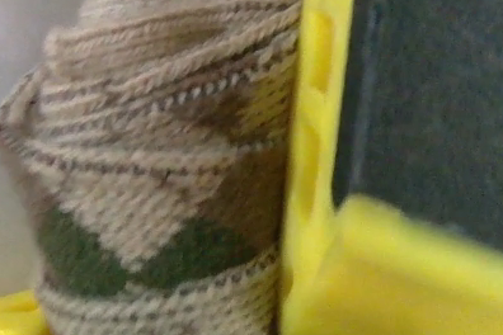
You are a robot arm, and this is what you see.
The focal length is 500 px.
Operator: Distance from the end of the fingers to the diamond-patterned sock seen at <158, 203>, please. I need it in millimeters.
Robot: 45 mm, roughly.
